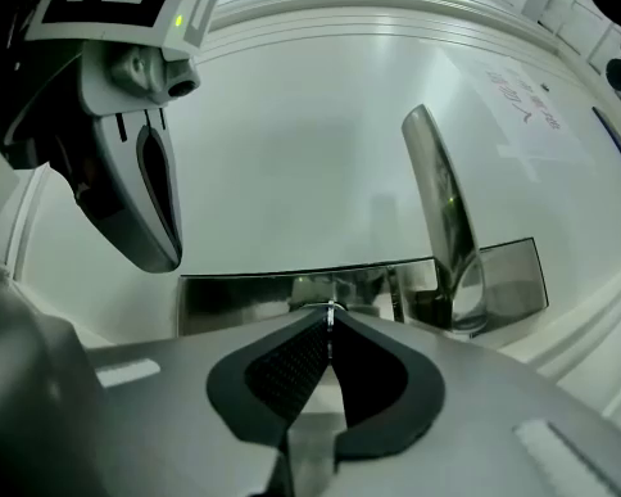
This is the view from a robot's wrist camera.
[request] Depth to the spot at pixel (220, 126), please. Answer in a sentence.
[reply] The scene depth at the spot at pixel (220, 126) is 0.212 meters.
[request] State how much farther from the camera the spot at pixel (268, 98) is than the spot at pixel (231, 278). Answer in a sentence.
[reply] Seen from the camera, the spot at pixel (268, 98) lies further off than the spot at pixel (231, 278) by about 0.051 meters.
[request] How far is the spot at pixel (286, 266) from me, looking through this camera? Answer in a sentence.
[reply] The distance between the lens and the spot at pixel (286, 266) is 0.159 meters.
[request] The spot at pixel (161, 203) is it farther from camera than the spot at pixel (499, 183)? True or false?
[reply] false
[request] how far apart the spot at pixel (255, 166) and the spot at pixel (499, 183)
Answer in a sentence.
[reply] Taking depth into account, the spot at pixel (255, 166) and the spot at pixel (499, 183) are 0.258 meters apart.
